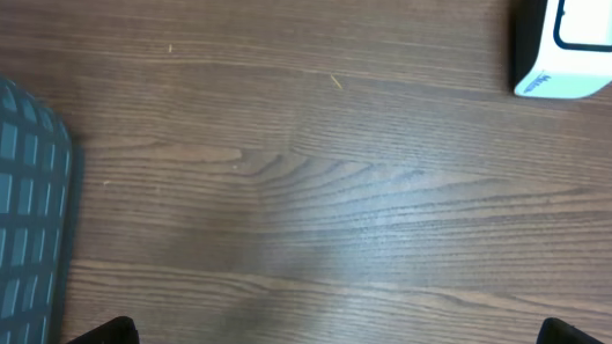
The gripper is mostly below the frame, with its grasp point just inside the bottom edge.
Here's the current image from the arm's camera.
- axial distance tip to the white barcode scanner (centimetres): 31.1
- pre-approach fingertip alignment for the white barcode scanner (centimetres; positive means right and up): [+22.4, +6.6]
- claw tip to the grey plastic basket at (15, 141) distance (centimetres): 29.4
